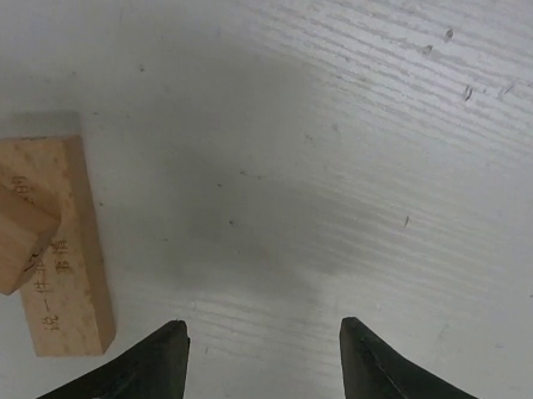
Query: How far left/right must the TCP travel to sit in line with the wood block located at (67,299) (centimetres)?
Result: left 6.6 cm
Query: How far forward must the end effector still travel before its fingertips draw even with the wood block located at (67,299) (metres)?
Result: 0.013 m
